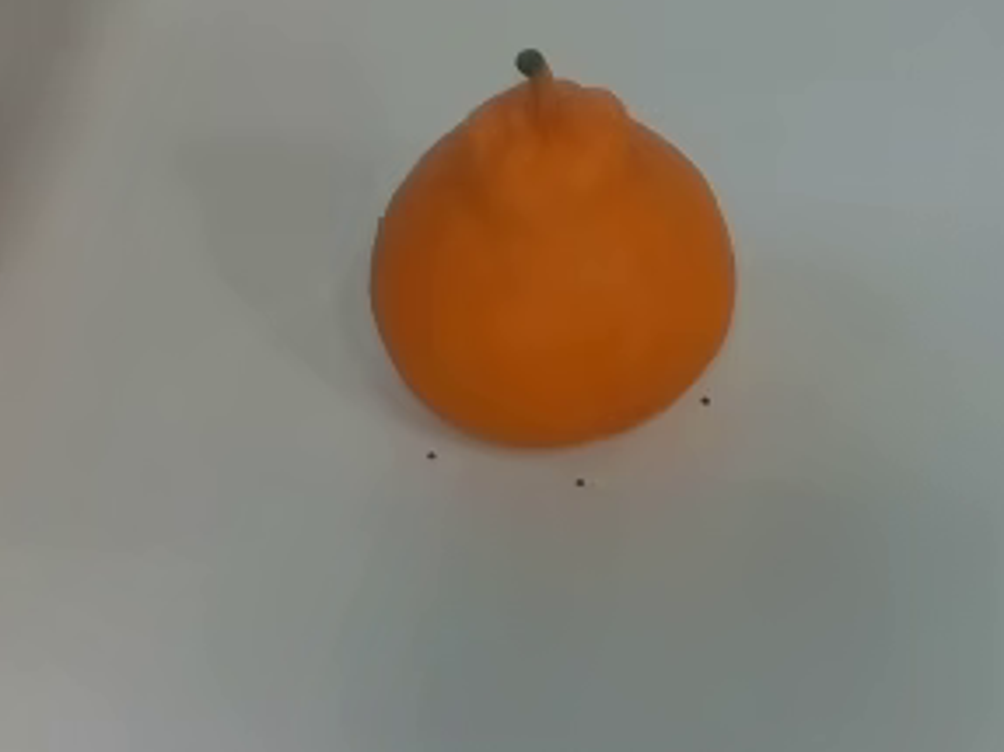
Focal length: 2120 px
- Does the orange fit in 4 cm of space side to side? True or false?
- false
